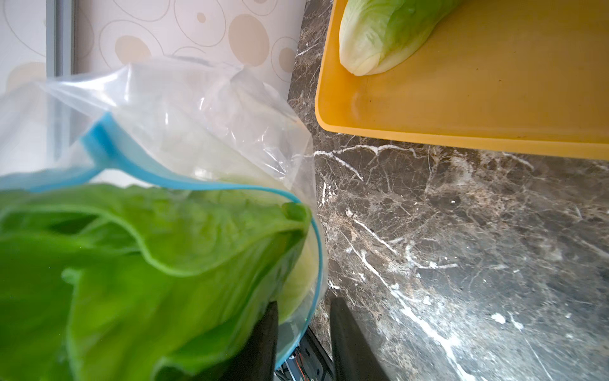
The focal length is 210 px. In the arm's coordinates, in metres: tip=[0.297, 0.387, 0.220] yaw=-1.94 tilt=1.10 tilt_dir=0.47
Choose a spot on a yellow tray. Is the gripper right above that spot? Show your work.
Yellow tray: at (504, 82)
Spot straight below the gripper: (477, 267)
Offset right in the picture ≈ 0.042 m
Offset up in the picture ≈ 0.161 m
Picture right, in the arm's axes = (cos(yaw), sin(yaw)) = (cos(-1.94), sin(-1.94)) = (-0.361, -0.933)
Picture up, in the arm's axes = (-sin(yaw), cos(yaw)) = (0.933, -0.361)
Move = offset right × picture right + offset up × picture up = 0.042 × (-0.361, -0.933) + 0.161 × (0.933, -0.361) = (0.135, -0.097) m
New position = tip + move = (0.297, 0.387) + (0.135, -0.097) = (0.432, 0.290) m
Length of the move = √(0.135² + (-0.097)²) = 0.166 m
Lined up (within 0.02 m)? 0.166 ≥ 0.02, so no
